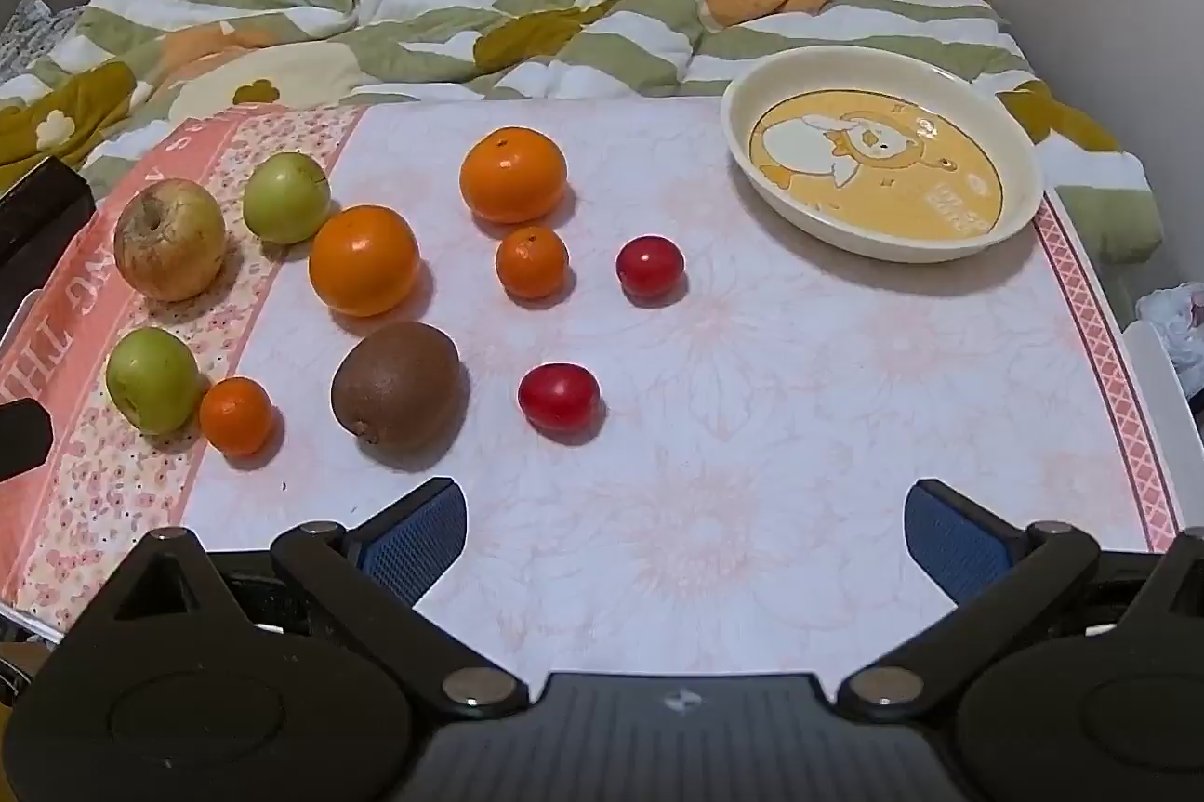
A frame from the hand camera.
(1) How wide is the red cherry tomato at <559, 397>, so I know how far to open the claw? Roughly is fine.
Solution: 35 mm.
